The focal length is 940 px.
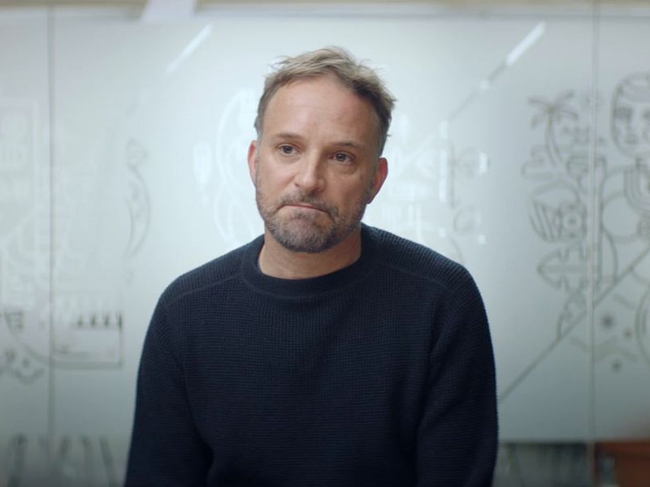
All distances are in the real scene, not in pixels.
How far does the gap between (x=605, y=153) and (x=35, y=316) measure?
181 centimetres

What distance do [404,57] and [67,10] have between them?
1027mm

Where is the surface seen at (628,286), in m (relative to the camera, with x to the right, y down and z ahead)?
(0.93, 0.13, 2.90)

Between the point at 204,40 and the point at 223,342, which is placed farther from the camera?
the point at 204,40

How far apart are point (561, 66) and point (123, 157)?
1.35 meters

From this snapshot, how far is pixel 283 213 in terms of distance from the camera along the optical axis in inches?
61.4

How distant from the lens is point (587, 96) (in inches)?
113

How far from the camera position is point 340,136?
156cm

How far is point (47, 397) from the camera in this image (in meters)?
2.87

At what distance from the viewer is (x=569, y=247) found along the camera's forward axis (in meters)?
2.88

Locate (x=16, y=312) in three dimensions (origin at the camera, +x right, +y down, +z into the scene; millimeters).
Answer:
(-936, 208, 2852)

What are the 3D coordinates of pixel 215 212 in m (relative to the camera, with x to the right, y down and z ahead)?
(-0.33, -0.09, 2.82)

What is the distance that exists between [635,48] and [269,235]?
69.1 inches

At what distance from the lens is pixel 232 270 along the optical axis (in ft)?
5.28

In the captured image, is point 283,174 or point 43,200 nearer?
point 283,174

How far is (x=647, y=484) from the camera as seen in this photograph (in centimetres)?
293

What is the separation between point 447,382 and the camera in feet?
4.95

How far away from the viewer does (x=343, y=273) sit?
1578mm

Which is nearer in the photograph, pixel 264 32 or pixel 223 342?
pixel 223 342

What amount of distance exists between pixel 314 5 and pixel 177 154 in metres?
0.61

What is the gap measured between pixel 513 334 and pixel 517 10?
984 mm
